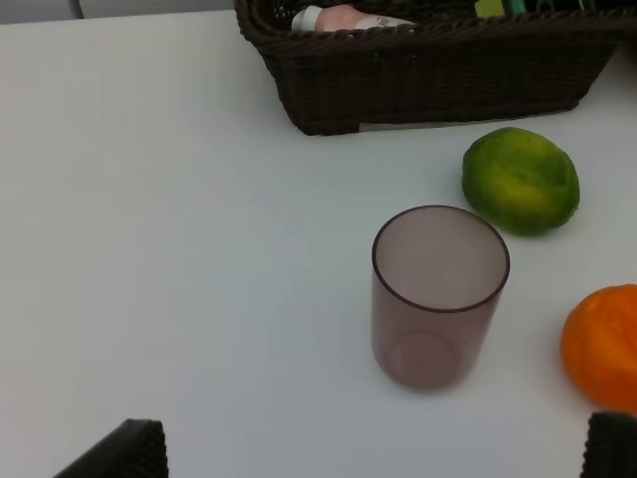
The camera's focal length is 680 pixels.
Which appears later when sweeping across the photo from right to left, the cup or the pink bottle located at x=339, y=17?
the pink bottle

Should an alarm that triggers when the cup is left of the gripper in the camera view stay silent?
yes

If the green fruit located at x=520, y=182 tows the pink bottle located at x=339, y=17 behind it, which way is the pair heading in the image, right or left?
right

